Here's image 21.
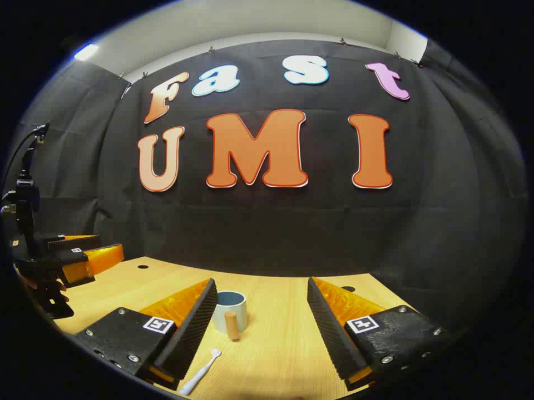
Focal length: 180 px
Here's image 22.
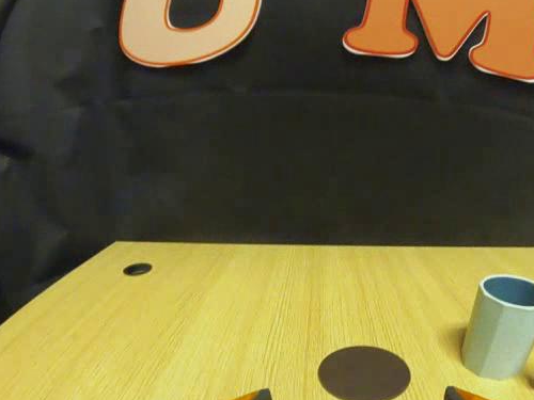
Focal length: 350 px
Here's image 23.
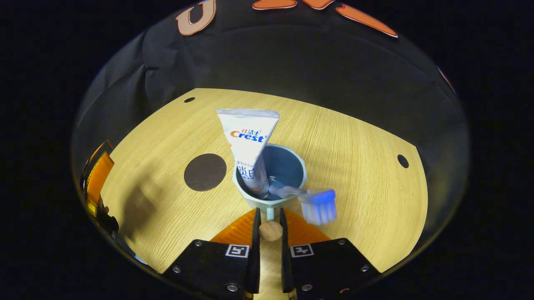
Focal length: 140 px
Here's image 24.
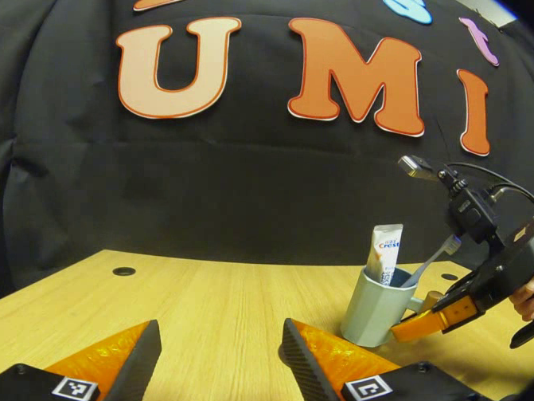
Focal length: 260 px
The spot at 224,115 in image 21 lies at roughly 589mm from the camera.
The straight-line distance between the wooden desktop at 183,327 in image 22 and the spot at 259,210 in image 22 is 309mm.
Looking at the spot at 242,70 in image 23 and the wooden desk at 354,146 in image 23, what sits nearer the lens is the wooden desk at 354,146 in image 23.
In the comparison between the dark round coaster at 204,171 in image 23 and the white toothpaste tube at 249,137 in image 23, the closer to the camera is the white toothpaste tube.
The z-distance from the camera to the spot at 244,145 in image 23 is 104mm.
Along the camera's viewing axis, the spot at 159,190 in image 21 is 672mm out.
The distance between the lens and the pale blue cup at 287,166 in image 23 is 175mm.
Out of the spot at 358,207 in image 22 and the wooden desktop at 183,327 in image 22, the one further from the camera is the spot at 358,207 in image 22.
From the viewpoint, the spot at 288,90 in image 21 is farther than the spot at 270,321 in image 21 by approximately 219mm.
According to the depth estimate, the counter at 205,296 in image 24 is 451mm from the camera.
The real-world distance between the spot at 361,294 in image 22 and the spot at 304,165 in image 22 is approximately 275mm.
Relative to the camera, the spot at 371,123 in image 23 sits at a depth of 335mm.
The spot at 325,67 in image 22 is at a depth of 528mm.
